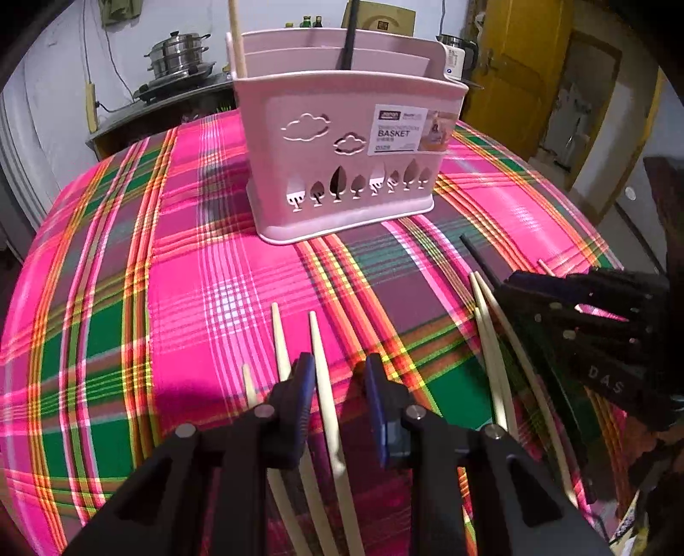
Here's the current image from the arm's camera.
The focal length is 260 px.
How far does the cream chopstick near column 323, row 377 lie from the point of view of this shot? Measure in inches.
About 4.8 inches.
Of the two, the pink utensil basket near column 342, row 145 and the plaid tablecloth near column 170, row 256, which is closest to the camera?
The pink utensil basket.
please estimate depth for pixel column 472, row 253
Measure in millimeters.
About 176 millimeters.
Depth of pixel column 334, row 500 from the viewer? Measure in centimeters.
About 9.1 centimeters.
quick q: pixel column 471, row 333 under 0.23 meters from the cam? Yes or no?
Yes.
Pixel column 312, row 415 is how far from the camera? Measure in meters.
About 0.113 meters.
